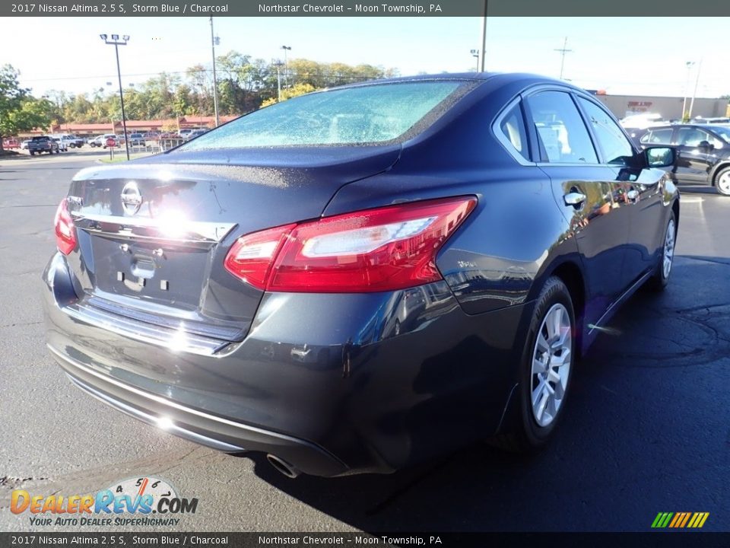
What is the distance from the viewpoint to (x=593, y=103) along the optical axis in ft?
12.2

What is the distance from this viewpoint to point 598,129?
3.58 metres

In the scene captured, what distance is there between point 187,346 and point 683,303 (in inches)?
173

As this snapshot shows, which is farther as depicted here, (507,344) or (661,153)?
(661,153)

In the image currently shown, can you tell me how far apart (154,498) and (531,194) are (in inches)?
78.3

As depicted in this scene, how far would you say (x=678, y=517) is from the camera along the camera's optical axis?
6.95 feet

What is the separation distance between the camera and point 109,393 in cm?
207

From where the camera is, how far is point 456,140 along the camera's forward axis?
2.12 meters

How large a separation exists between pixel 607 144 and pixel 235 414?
3.03 metres

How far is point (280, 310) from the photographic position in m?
1.67

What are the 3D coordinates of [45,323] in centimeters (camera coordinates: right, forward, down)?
(-139, 241, 21)

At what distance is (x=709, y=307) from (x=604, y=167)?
85.2 inches

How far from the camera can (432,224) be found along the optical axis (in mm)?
1742

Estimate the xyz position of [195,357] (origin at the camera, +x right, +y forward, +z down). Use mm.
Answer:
(-536, 1762, 264)

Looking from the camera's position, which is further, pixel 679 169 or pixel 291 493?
pixel 679 169

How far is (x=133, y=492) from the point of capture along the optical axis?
7.67 ft

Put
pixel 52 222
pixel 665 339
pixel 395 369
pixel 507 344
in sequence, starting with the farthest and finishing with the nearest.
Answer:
pixel 52 222, pixel 665 339, pixel 507 344, pixel 395 369

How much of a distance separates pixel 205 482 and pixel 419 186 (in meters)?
1.57

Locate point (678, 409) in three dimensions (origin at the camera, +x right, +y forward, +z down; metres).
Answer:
(1.64, 2.91, 0.71)

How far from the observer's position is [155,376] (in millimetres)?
1875

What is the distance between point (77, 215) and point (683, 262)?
6203 millimetres

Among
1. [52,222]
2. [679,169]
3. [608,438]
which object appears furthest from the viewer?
[679,169]

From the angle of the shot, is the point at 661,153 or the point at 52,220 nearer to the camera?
the point at 661,153
